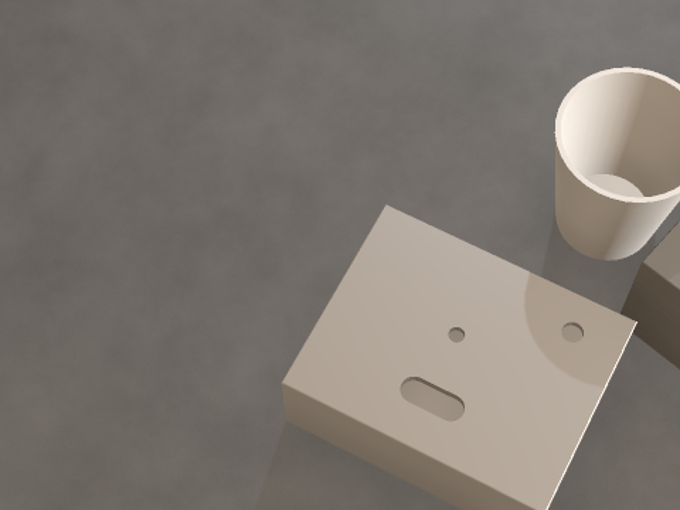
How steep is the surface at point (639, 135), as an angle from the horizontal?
82 degrees
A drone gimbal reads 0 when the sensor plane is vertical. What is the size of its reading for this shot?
64 degrees
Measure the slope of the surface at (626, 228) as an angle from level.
83 degrees
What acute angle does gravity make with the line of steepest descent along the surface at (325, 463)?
90 degrees
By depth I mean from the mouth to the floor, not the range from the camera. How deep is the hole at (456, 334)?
5 mm
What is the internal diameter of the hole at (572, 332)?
12 mm
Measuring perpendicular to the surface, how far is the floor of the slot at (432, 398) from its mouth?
6 mm
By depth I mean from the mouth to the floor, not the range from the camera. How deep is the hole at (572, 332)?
4 mm
